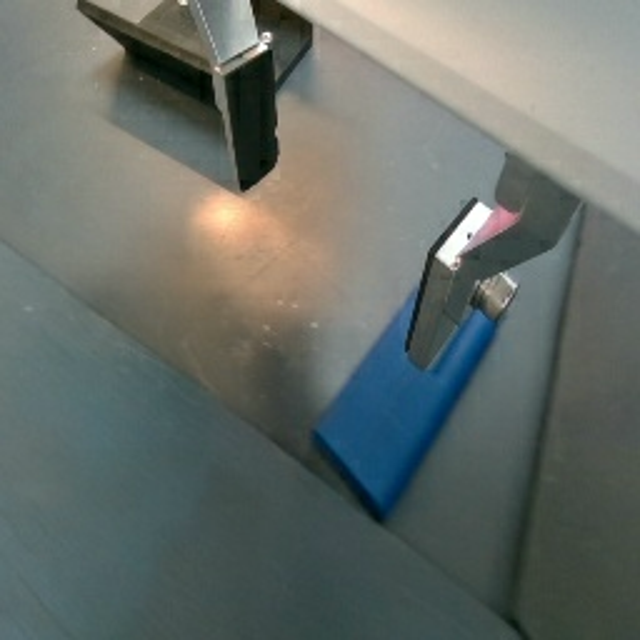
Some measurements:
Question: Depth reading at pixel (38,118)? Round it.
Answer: It's about 0.26 meters away.

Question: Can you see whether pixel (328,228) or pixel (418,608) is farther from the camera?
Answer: Pixel (328,228) lies farther out.

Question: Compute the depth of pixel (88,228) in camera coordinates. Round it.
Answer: The depth is 0.22 meters.

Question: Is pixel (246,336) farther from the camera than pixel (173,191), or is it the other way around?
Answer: Farther: pixel (173,191)

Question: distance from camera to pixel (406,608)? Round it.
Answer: Roughly 0.13 meters.

